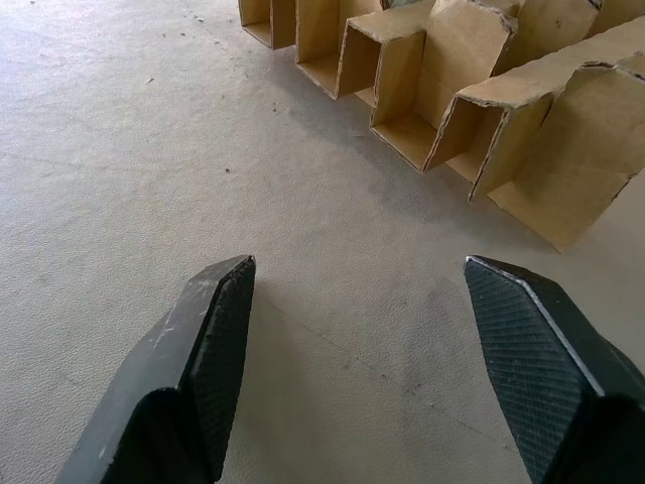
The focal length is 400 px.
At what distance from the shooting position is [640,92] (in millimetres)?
89

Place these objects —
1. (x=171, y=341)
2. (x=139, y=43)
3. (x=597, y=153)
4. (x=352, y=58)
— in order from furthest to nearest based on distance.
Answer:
1. (x=139, y=43)
2. (x=352, y=58)
3. (x=597, y=153)
4. (x=171, y=341)

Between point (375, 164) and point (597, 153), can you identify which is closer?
point (597, 153)

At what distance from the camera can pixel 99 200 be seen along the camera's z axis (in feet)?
0.383

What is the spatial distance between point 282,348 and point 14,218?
0.280 ft

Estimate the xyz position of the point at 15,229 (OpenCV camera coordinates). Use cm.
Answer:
(-8.5, -0.5, 10.8)

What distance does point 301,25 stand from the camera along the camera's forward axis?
0.139 m

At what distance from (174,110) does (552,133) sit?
126 mm

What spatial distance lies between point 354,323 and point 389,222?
1.43 inches

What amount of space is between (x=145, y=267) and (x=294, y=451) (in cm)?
5.9

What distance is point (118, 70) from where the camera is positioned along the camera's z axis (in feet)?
0.529

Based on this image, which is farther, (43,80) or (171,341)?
(43,80)

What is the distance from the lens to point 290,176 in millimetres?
130

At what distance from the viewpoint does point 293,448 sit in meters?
0.083

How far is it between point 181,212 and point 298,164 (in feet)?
0.136

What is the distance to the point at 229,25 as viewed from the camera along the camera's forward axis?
192 millimetres

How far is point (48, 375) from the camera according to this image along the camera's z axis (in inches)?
3.38

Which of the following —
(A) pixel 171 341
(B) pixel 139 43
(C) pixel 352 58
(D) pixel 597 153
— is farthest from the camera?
(B) pixel 139 43

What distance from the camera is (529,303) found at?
74 mm

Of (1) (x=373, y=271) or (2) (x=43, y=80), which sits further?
(2) (x=43, y=80)

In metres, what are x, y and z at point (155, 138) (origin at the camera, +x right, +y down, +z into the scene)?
(-0.057, -0.037, 0.135)

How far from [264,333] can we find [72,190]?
2.96 inches

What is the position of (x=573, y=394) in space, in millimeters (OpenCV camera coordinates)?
(39, 23, 60)
